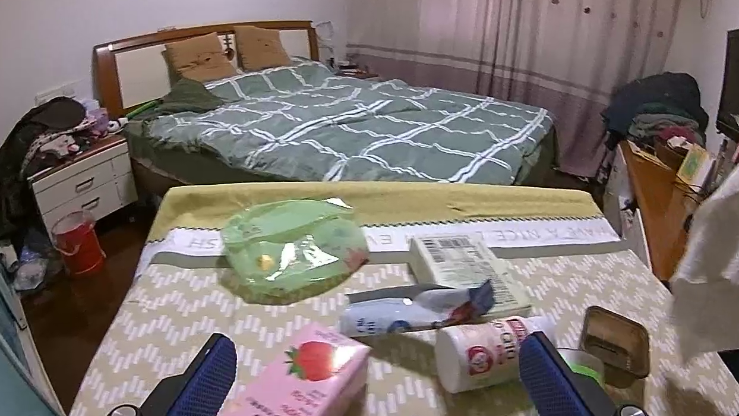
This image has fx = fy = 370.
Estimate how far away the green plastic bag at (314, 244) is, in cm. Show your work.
True size ≈ 13.7 cm
Edges: (227, 259), (364, 236)
Size in the image = √((364 − 227)² + (259 − 236)²) = 139 px
Depth = focal length × true size / size in the image = 370 × 13.7 / 139 = 36.5 cm
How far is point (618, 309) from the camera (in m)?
0.319
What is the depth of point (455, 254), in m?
0.334
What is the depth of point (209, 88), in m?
1.809
